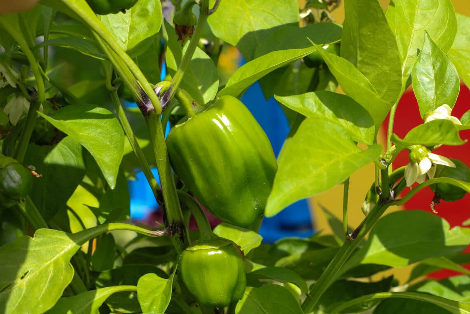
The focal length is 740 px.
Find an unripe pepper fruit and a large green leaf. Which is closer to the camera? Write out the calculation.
Unripe pepper fruit: at (224, 160), depth ≈ 50.8 cm
Large green leaf: at (316, 162), depth ≈ 42.2 cm
Comparison: 42.2 < 50.8
Closer to the camera: large green leaf
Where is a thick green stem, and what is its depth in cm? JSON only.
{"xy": [168, 186], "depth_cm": 49.7}
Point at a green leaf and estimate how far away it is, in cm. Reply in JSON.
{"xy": [262, 67], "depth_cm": 48.9}
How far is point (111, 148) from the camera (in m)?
0.474
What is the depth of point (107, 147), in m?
0.474
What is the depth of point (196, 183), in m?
0.510
